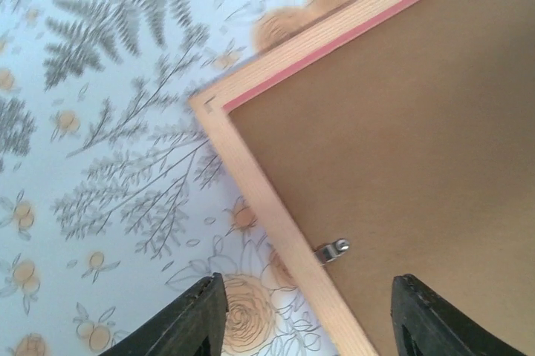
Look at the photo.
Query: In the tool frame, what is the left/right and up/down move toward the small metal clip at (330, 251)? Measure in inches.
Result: To line the gripper up with the small metal clip at (330, 251) in its own frame, it should move 0.5 inches right and 1.6 inches down.
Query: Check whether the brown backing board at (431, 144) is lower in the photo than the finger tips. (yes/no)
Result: No.
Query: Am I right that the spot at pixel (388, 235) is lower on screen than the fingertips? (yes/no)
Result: No.
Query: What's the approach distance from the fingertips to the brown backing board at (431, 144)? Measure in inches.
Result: The brown backing board at (431, 144) lies ahead of the gripper tips, along the gripper axis, by 4.4 inches.
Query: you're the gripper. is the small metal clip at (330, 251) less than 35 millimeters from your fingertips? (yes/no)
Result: no
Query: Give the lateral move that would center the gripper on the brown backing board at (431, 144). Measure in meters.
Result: The lateral offset of the brown backing board at (431, 144) from the gripper fingertips is 0.073 meters right.
